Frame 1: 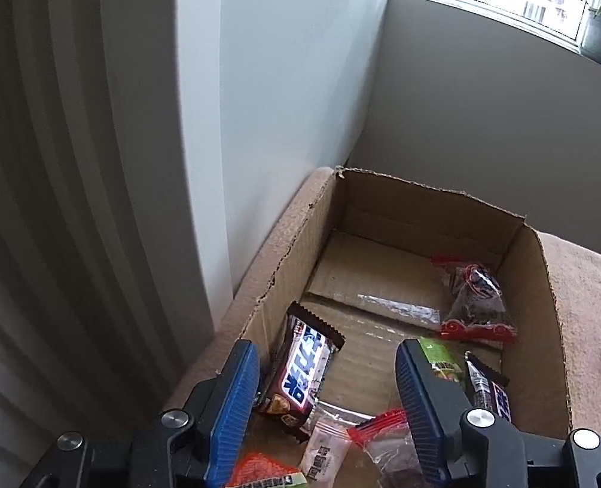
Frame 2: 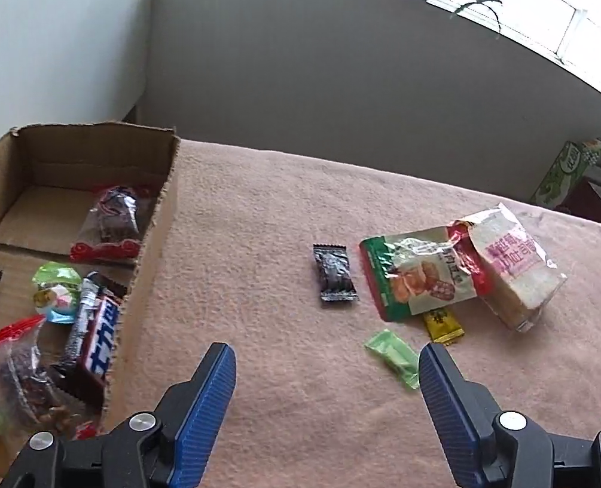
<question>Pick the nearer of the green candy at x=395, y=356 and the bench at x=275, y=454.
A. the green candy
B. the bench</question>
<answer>B.</answer>
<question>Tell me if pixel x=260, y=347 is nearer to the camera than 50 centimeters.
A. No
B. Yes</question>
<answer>B.</answer>
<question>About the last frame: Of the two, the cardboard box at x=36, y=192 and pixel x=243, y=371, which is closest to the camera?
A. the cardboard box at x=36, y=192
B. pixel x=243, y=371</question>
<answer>B.</answer>
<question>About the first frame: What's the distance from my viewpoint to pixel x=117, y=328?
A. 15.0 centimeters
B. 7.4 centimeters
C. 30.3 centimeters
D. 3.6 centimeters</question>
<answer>C.</answer>
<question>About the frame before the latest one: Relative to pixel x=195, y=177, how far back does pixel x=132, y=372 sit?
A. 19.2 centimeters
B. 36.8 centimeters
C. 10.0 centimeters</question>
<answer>A.</answer>
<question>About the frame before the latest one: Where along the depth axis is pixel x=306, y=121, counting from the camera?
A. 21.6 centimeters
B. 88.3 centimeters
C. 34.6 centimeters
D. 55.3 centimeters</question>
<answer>C.</answer>
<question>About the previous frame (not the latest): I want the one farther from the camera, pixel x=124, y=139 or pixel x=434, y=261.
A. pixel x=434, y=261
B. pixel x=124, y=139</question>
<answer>A.</answer>
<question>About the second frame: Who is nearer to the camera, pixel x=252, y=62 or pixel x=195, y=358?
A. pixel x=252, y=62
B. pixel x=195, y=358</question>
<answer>B.</answer>
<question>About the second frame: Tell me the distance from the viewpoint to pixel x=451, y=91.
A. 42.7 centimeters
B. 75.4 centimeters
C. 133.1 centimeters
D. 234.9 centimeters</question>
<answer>B.</answer>
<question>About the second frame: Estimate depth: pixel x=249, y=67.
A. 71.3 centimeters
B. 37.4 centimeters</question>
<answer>A.</answer>
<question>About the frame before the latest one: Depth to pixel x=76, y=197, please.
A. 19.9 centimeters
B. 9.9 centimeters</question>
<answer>A.</answer>
